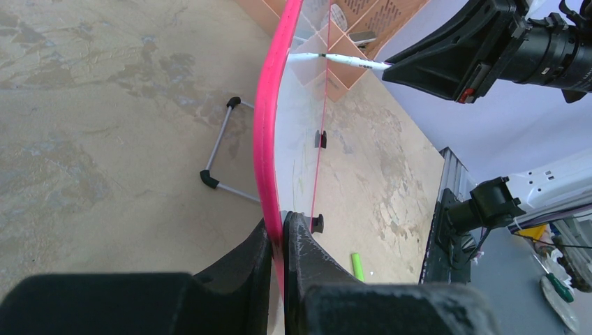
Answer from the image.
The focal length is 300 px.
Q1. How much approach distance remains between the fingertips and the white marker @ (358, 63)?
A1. Approx. 23.0 cm

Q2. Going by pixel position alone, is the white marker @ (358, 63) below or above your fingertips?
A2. Above

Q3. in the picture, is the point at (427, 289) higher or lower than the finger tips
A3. Lower

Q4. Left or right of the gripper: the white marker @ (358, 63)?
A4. Right

